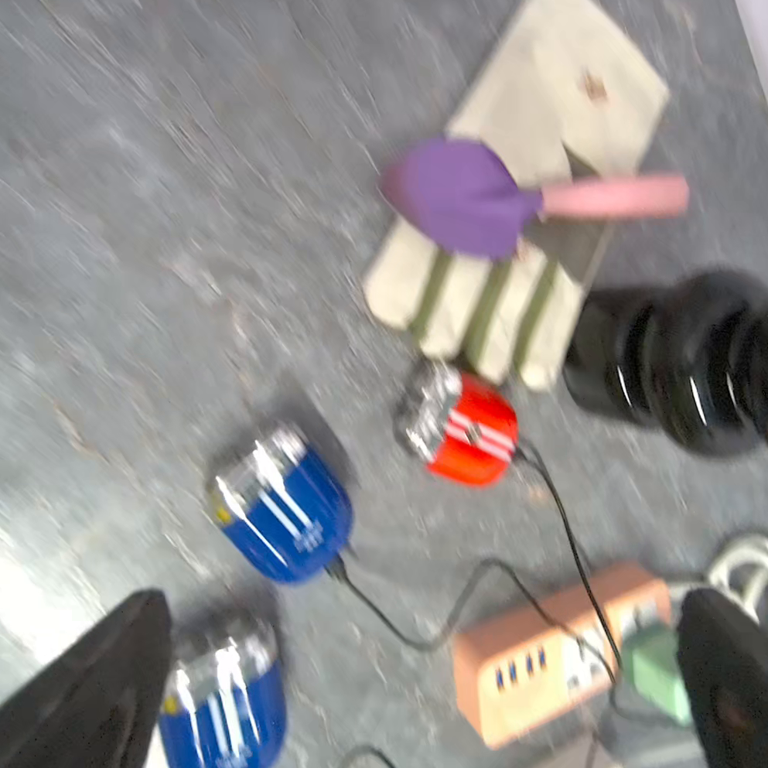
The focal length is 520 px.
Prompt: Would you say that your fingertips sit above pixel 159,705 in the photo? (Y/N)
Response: Y

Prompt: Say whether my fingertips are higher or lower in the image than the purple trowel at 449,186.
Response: lower

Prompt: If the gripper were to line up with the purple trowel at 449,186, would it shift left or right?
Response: right

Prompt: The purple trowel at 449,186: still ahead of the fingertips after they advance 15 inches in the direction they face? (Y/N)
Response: N

